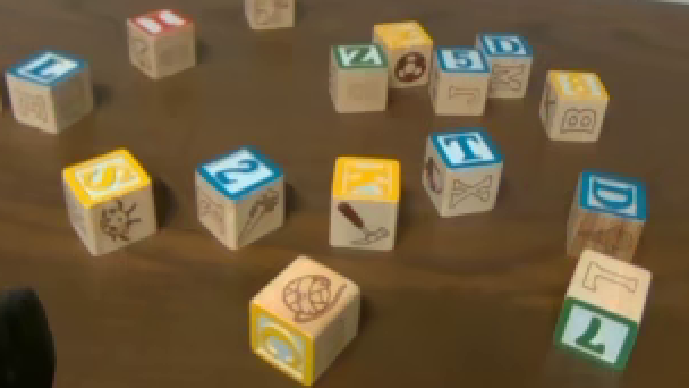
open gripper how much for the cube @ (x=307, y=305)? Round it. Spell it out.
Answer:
Four centimetres.
